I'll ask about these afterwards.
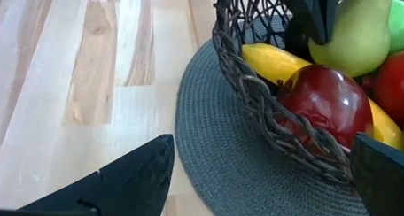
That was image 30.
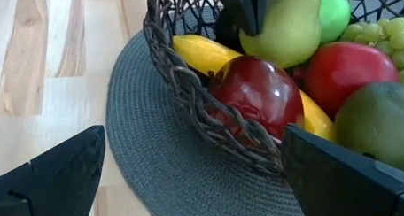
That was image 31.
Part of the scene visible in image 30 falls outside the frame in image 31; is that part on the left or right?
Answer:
left
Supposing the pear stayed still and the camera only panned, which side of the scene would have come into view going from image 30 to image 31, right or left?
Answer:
right
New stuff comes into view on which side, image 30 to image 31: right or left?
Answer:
right
